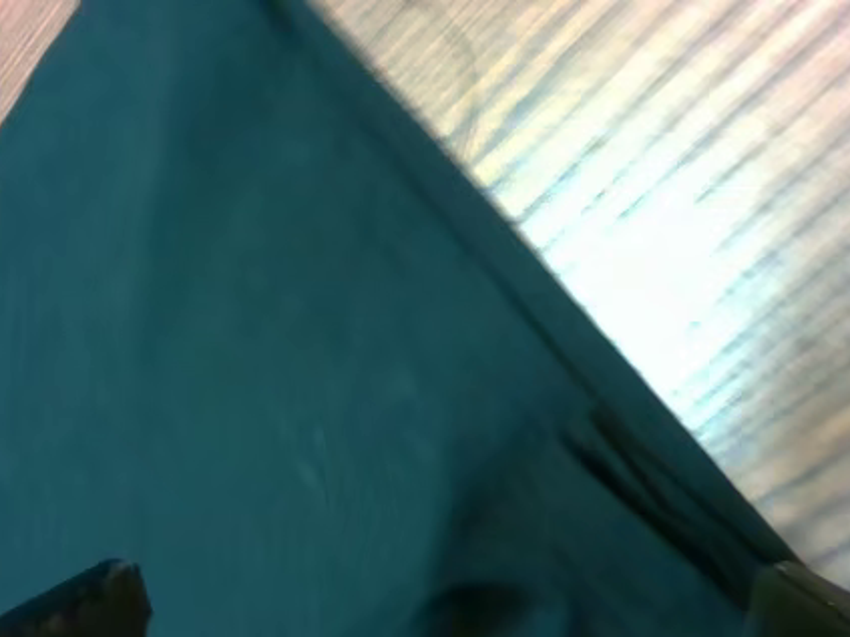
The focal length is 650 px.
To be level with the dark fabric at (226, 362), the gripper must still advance 4.7 inches.
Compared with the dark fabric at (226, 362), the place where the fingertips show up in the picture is lower.
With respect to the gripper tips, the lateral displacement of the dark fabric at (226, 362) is 2.9 inches left.
